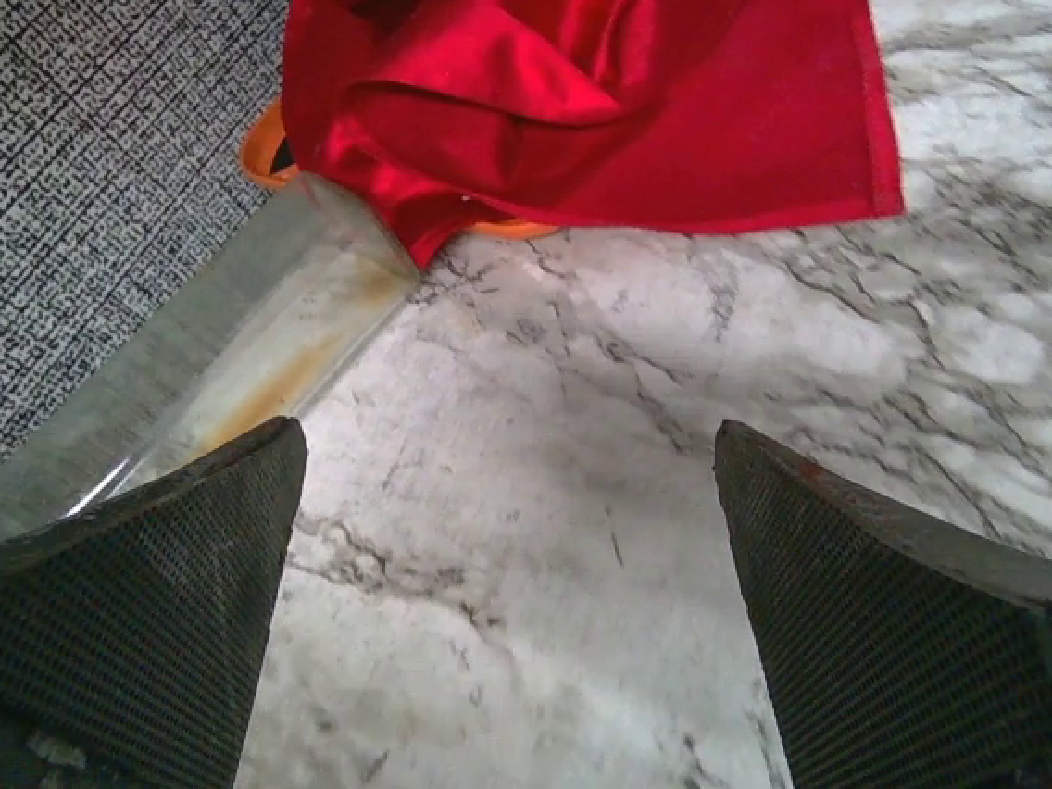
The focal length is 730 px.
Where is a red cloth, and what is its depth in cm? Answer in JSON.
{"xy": [656, 65], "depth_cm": 27.9}
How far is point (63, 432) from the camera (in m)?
0.303
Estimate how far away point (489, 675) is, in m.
0.214
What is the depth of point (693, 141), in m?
0.288
